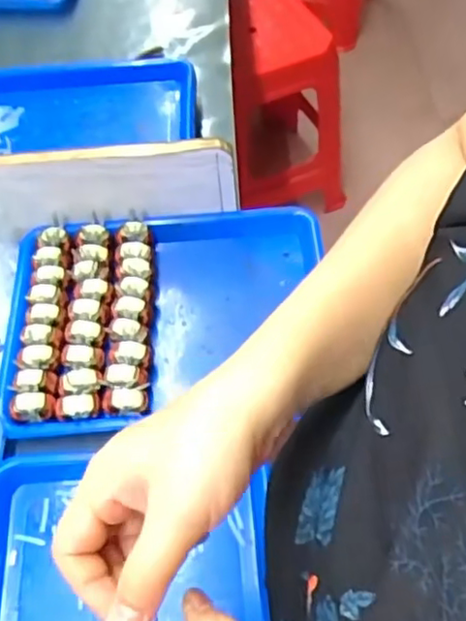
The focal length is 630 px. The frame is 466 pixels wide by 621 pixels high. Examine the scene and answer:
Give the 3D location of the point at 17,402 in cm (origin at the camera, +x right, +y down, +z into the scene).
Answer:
(-20.1, 8.5, 58.3)

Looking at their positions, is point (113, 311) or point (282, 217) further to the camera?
point (282, 217)

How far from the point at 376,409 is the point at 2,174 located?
1.723ft

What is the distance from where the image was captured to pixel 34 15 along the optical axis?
96.7cm

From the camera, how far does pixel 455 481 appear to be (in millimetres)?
200

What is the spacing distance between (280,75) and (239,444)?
1101 millimetres

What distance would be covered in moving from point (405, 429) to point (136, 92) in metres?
0.723

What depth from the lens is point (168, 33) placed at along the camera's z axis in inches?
35.92

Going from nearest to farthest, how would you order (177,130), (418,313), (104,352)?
(418,313)
(104,352)
(177,130)

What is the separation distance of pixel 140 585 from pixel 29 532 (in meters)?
0.311

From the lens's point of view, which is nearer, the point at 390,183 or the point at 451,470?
the point at 451,470

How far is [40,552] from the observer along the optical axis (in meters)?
0.538

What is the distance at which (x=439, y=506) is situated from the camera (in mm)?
202

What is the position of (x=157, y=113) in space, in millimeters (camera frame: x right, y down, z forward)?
(-102, -266, 832)

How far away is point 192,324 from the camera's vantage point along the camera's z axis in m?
0.657

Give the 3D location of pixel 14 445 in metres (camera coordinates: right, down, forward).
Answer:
(-0.202, 0.124, 0.578)

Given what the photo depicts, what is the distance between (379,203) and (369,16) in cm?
174.4

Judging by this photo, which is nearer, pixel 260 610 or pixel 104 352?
pixel 260 610

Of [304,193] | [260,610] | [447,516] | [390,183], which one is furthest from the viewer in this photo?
[304,193]

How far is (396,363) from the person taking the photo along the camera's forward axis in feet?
0.787

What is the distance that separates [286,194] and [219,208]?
835 millimetres

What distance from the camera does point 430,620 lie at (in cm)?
20.1

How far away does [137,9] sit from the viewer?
0.949 meters
